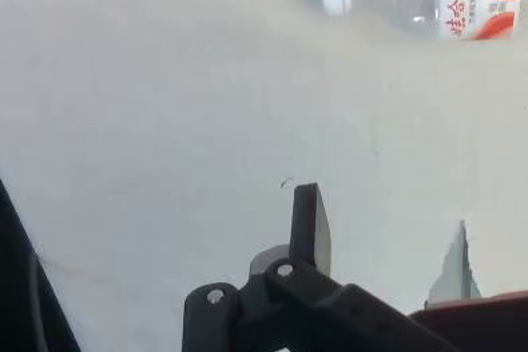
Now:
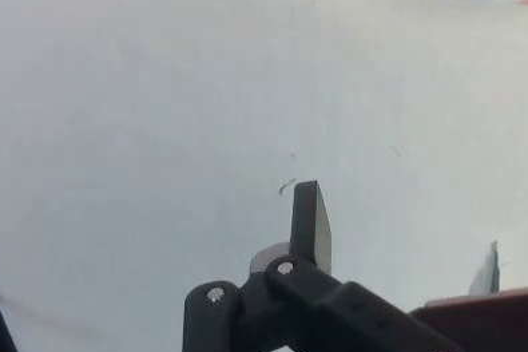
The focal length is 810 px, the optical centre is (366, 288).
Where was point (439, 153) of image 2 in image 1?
[410, 151]
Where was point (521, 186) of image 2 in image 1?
[481, 175]
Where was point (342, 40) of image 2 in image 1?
[325, 66]
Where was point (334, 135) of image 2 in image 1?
[323, 140]
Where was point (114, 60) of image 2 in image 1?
[141, 88]
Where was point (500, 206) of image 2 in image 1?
[465, 192]
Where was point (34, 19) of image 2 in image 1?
[76, 59]
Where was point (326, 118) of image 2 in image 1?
[316, 127]
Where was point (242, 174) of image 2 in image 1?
[249, 174]
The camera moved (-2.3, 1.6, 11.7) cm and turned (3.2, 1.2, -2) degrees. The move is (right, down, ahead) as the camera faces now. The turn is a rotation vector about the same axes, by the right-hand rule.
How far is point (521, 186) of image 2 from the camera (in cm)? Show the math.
Same point in image 1: (481, 175)
Lens distortion: small
Without the rotation = (481, 175) rotated by (-3.2, -1.2, 2) degrees = (466, 225)
Disparity in x = 466 − 521 = -55 px
Pixels from centre = 466 − 366 = 100 px
Depth = (focal length × move right − pixels from centre × move ahead) ÷ disparity = (810 × (-2.3) − 100 × 11.7) ÷ (-55) = (-1863 − 1170) ÷ (-55) = -3033 ÷ (-55) = 55.1 cm
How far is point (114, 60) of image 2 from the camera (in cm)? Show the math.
Same point in image 1: (141, 88)
Lens distortion: small
Without the rotation = (141, 88) rotated by (-3.2, -1.2, 2) degrees = (132, 126)
Disparity in y = 126 − 60 = 66 px
Pixels from centre = 126 − 288 = -162 px
Depth = (focal length × move down − pixels from centre × move ahead) ÷ disparity = (810 × 1.6 − (-162) × 11.7) ÷ 66 = (1296 − (-1895.4)) ÷ 66 = 3191.4 ÷ 66 = 48.4 cm
